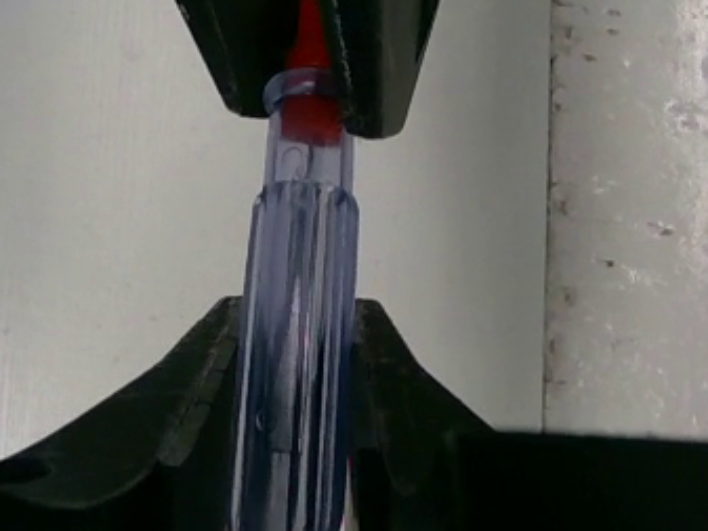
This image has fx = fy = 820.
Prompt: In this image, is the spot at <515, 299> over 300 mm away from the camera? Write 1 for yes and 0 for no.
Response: 1

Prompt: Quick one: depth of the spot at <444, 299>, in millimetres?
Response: 410 mm.

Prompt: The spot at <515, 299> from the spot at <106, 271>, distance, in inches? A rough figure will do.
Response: 8 in.

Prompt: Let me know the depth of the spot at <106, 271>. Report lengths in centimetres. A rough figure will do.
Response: 38 cm.

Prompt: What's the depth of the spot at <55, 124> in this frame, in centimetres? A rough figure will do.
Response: 39 cm.

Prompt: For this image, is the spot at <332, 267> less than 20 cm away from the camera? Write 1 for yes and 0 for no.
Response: 1

